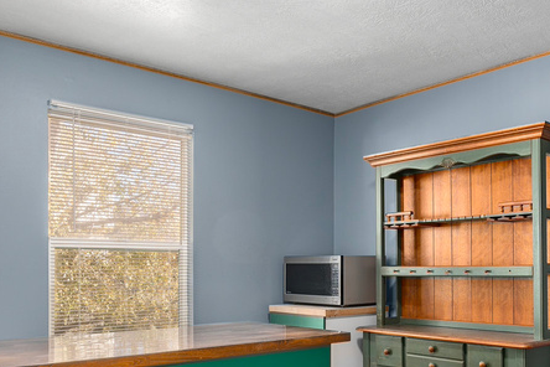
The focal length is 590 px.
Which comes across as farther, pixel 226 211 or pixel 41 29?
pixel 226 211

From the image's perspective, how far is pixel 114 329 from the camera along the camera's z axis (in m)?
3.77

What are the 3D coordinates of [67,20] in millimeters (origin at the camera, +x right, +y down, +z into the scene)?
(-1050, -817, 3450)

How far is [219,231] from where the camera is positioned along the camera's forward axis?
4311 mm

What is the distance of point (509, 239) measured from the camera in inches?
142

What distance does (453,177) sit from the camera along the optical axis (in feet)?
13.2

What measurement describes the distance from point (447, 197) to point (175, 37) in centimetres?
202

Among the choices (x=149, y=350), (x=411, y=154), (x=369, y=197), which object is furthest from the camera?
(x=369, y=197)

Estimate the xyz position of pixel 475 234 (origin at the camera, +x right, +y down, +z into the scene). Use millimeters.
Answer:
(1342, 343, 3814)

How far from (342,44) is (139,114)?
1393 mm

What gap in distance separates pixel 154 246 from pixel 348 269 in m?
1.31

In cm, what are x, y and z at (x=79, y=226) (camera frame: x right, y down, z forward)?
(-114, 28, 374)

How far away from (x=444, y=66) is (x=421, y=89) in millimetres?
494

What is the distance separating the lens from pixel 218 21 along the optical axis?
3.38m

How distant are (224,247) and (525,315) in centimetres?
212

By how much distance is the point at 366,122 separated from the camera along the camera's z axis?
481 cm

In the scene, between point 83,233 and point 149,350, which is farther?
point 83,233

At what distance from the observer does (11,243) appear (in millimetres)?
3503

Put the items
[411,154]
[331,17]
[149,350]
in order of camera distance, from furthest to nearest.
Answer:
1. [411,154]
2. [331,17]
3. [149,350]

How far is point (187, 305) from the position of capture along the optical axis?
407 cm

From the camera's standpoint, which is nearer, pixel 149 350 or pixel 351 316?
pixel 149 350

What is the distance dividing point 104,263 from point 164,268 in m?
0.39

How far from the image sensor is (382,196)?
4164 millimetres
